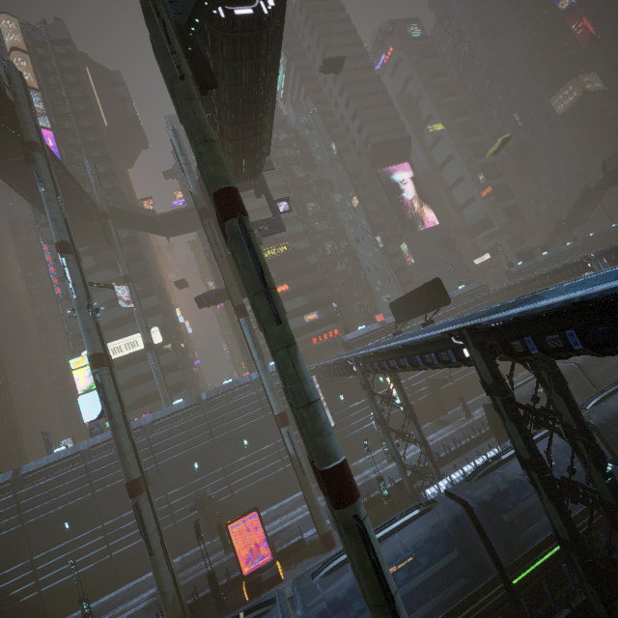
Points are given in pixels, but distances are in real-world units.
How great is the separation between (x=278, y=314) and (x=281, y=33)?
17.1 metres

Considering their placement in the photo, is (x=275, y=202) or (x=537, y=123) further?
(x=537, y=123)

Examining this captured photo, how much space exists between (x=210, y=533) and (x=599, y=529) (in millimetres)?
31515

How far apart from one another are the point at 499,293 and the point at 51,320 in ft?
288

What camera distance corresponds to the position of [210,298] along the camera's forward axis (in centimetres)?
3278

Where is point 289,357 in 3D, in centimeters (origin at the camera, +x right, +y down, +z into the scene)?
(-58, 144, 912)

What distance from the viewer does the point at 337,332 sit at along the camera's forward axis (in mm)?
52219

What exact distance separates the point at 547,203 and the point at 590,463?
293 ft

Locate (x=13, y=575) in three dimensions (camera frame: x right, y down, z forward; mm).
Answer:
(-26684, 23985, 27859)

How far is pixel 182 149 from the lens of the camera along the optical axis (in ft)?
88.7

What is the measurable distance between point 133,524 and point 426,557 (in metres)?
30.2

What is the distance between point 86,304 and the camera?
75.2 ft

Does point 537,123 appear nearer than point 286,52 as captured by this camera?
No

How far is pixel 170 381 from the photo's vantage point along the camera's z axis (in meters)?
44.7

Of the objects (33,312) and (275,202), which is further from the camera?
(33,312)

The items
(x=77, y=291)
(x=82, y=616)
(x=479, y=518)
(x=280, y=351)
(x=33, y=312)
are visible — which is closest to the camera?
(x=280, y=351)

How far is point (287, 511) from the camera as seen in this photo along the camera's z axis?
101ft

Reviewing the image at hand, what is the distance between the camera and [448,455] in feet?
90.4

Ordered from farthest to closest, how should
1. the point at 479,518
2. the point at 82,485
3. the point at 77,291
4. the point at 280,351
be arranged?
the point at 82,485 → the point at 77,291 → the point at 479,518 → the point at 280,351

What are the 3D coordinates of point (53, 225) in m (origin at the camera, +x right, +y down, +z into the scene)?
(-19.28, -6.31, 23.33)

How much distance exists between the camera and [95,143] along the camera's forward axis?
5138 centimetres

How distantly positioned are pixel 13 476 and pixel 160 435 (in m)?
13.6

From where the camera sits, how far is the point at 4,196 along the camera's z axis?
72000mm
